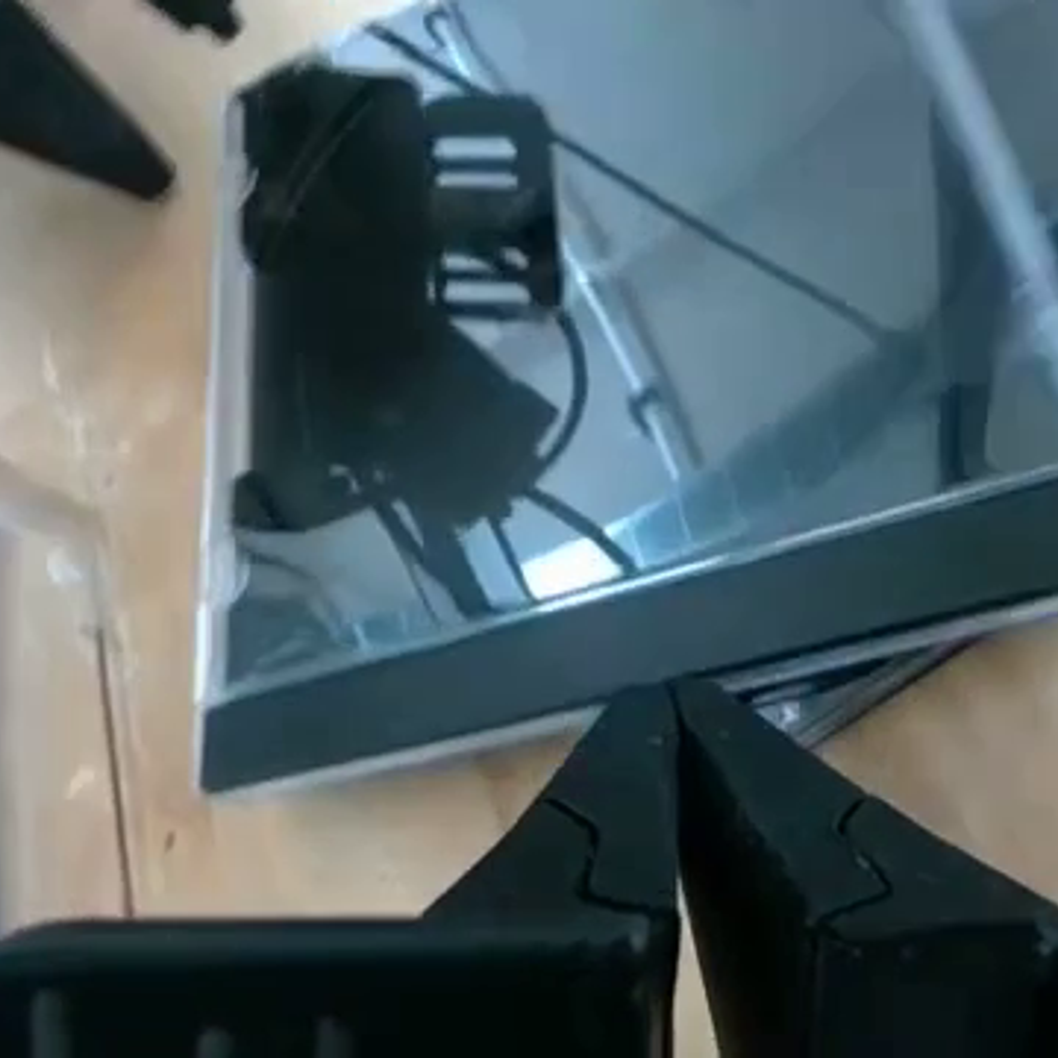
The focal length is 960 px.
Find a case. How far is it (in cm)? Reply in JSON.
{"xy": [665, 412], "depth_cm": 15.4}
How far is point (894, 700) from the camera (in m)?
0.122
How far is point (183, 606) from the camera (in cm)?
17.8
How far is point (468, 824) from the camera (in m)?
0.142
